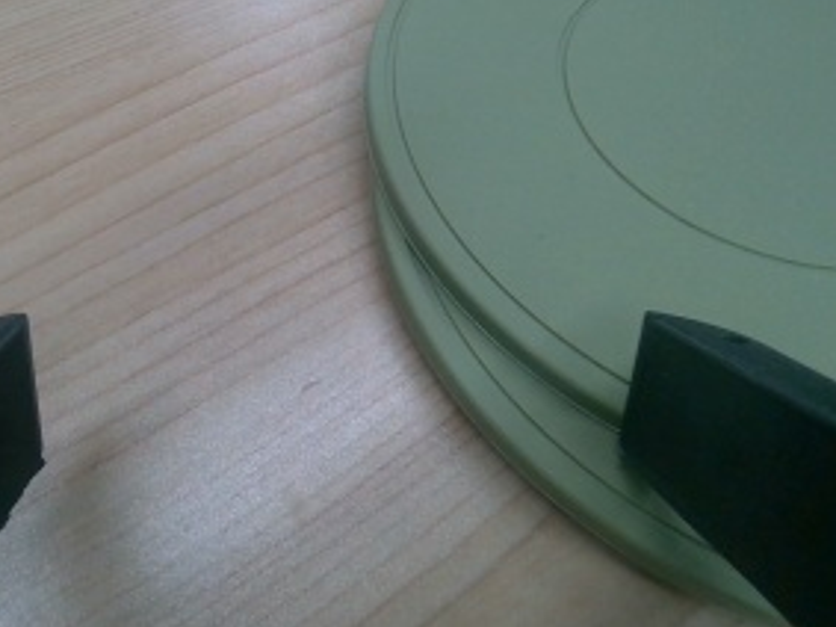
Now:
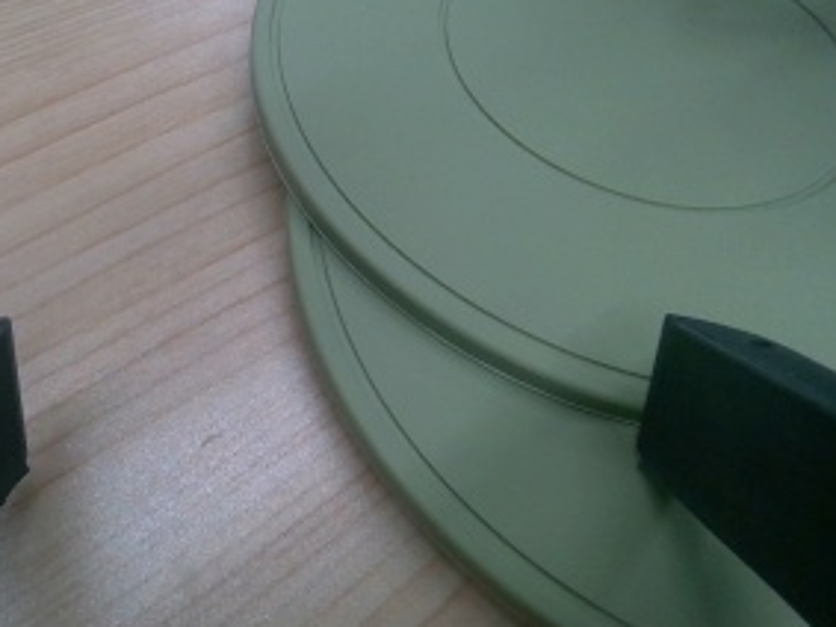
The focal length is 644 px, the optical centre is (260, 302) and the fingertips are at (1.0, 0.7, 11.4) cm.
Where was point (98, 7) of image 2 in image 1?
[183, 0]
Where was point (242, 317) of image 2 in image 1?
[333, 278]
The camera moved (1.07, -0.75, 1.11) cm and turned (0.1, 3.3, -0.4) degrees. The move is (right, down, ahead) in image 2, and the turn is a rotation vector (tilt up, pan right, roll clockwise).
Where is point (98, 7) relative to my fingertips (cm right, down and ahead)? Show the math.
Same point in image 1: (183, 0)
Lens distortion: small
With the camera's turn undone = (183, 0) rotated by (-0.1, -3.3, 0.4) degrees = (147, -2)
Parallax in x = 147 - 98 = 49 px
Pixels from centre = 147 - 260 = -113 px
Depth = (focal length × move right - pixels from centre × move ahead) / parallax = (644 × 1.07 - (-113) × 1.11) / 49 = (689.08 - (-125.43)) / 49 = 814.51 / 49 = 16.6 cm
Right of the camera = (x - centre x) × depth / focal length = (98 - 260) × 16.6 / 644 = -4.2 cm
Down from the camera = (y - centre y) × depth / focal length = (7 - 302) × 16.6 / 644 = -7.6 cm
From the fingertips = (right, down, depth) - fingertips = (-4.2, -7.6, 16.6) - (1.0, 0.7, 11.4) = (-5.2, -8.3, 5.2) cm
Would closing now pinch that exact spot? no
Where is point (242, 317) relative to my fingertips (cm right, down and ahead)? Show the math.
Same point in image 1: (333, 278)
Lens distortion: small
With the camera's turn undone = (333, 278) rotated by (-0.1, -3.3, 0.4) degrees = (296, 280)
Parallax in x = 296 - 242 = 54 px
Pixels from centre = 296 - 260 = 36 px
Depth = (focal length × move right - pixels from centre × move ahead) / parallax = (644 × 1.07 - 36 × 1.11) / 54 = (689.08 - 39.96) / 54 = 649.12 / 54 = 12.0 cm
Right of the camera = (x - centre x) × depth / focal length = (242 - 260) × 12.0 / 644 = -0.3 cm
Down from the camera = (y - centre y) × depth / focal length = (317 - 302) × 12.0 / 644 = 0.3 cm
From the fingertips = (right, down, depth) - fingertips = (-0.3, 0.3, 12.0) - (1.0, 0.7, 11.4) = (-1.3, -0.4, 0.6) cm
Would closing now pinch that exact spot? maybe
